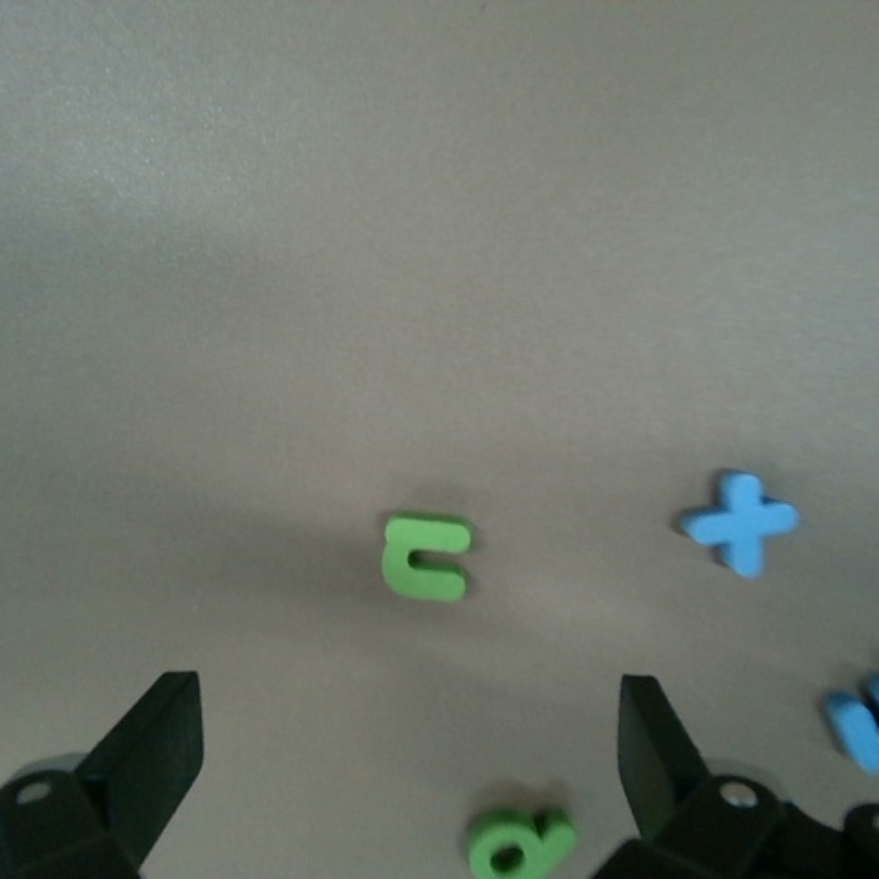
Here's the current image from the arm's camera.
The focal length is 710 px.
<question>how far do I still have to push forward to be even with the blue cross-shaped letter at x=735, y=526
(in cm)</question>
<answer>Close to 3.9 centimetres.</answer>
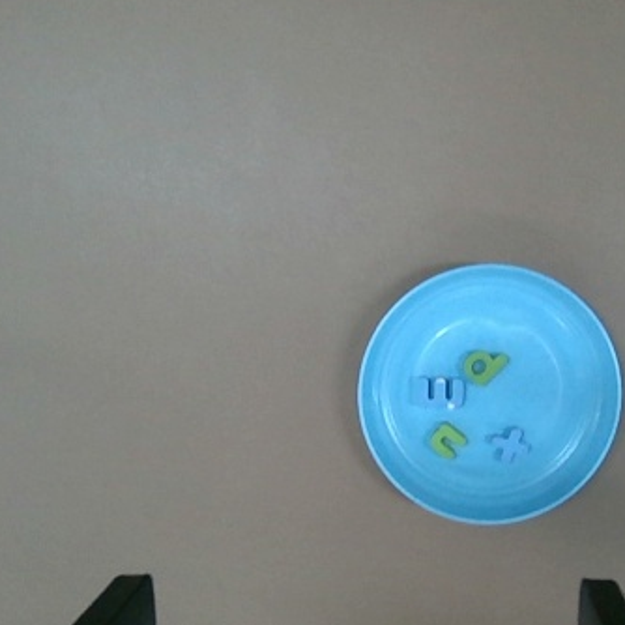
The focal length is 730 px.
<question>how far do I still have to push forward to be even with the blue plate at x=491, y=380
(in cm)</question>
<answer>Close to 40.9 centimetres.</answer>
